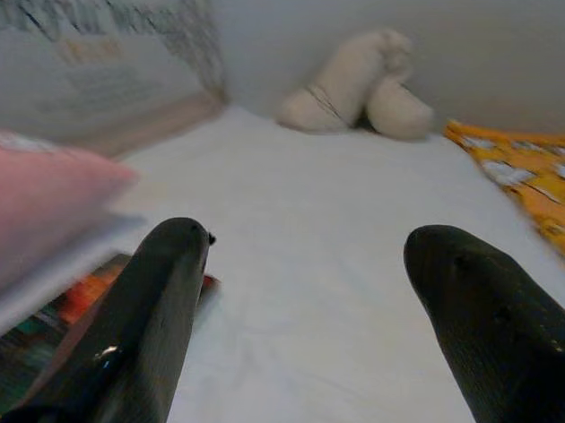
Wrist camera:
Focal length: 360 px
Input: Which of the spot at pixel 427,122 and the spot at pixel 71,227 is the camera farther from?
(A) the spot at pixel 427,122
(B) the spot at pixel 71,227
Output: (A) the spot at pixel 427,122
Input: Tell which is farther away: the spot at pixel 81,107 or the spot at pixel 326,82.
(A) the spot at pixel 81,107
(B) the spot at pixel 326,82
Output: (B) the spot at pixel 326,82
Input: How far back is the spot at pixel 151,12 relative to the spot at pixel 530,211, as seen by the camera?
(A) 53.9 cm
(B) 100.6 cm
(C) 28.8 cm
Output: (C) 28.8 cm
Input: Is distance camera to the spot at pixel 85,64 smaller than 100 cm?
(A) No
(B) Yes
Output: (B) Yes
